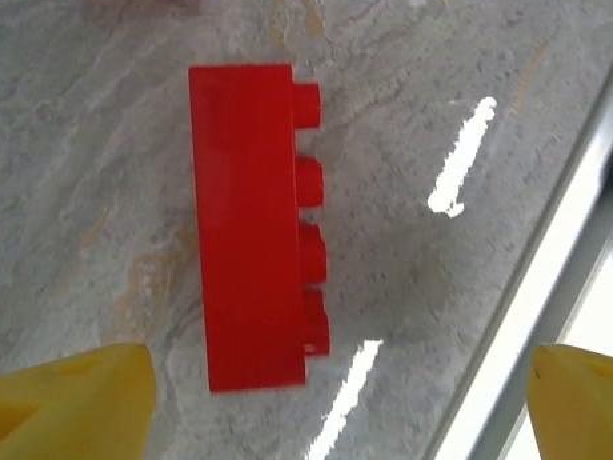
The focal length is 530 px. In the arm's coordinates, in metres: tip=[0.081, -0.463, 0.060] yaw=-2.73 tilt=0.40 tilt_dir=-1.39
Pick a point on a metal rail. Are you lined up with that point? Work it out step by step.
Metal rail: at (567, 243)
Where the gripper would land: (333, 343)
Offset right in the picture ≈ 0.064 m
Offset up in the picture ≈ 0.015 m
Picture right, in the arm's axes = (cos(yaw), sin(yaw)) = (cos(-2.73), sin(-2.73)) = (-0.916, -0.400)
Picture up, in the arm's axes = (-sin(yaw), cos(yaw)) = (0.400, -0.916)
Move = offset right × picture right + offset up × picture up = 0.064 × (-0.916, -0.400) + 0.015 × (0.400, -0.916) = (-0.053, -0.039) m
Goal = tip + move = (0.081, -0.463) + (-0.053, -0.039) = (0.028, -0.502) m
Length of the move = √((-0.053)² + (-0.039)²) = 0.066 m
Lined up (within 0.02 m)? 0.066 ≥ 0.02, so no
